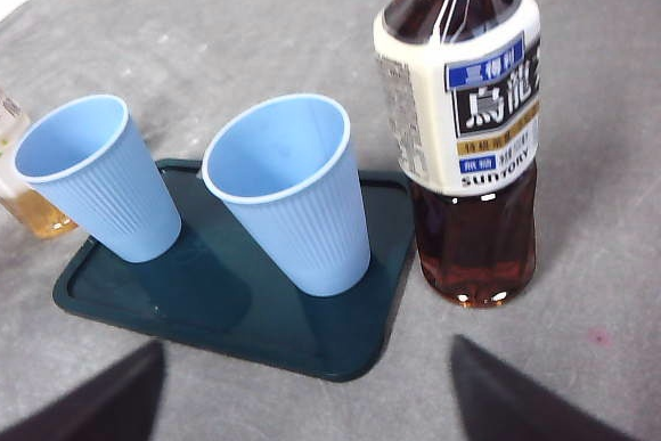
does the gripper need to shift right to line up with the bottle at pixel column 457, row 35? yes
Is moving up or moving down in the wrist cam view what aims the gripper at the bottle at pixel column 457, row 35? up
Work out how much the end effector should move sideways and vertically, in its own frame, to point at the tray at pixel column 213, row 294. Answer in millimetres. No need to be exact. 64 mm to the left; 97 mm down
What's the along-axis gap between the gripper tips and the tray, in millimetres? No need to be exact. 211 mm
